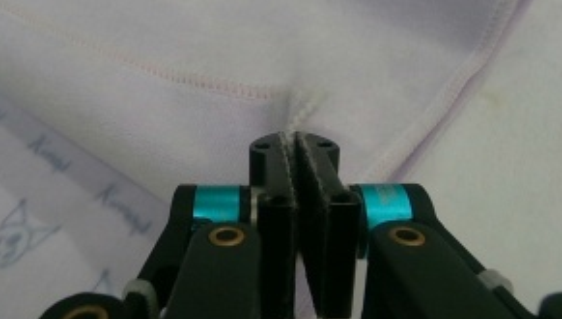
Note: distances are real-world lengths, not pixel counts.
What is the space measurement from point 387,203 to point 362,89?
106 millimetres

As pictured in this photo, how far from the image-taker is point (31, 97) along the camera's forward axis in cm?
18.0

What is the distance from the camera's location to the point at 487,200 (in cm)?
15.3

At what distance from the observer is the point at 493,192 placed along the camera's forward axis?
0.155 metres

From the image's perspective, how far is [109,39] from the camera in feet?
0.654

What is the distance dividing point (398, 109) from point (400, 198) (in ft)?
0.315

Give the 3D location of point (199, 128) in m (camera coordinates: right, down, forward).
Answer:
(-0.032, -0.012, 0.162)

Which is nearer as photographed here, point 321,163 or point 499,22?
point 321,163

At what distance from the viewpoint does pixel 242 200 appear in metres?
0.086

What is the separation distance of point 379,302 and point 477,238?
9.0 cm

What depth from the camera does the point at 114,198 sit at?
0.162 metres

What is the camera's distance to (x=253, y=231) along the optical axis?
0.072 metres

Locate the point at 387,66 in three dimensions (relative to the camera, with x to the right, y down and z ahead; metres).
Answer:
(0.047, -0.042, 0.192)

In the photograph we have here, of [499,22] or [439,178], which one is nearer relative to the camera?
[439,178]

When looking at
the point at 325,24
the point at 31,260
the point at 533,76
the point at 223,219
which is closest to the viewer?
the point at 223,219

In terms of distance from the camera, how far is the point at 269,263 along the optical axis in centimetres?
8.2

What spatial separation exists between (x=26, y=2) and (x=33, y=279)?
154 millimetres

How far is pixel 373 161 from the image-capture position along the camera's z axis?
14.5 centimetres

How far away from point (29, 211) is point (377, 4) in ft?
0.599

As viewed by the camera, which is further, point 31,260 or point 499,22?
point 499,22

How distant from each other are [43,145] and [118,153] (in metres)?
0.049

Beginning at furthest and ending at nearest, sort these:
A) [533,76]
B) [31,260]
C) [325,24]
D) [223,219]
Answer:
[325,24] → [533,76] → [31,260] → [223,219]

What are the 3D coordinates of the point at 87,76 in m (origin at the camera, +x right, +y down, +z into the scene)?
(-0.084, -0.036, 0.176)
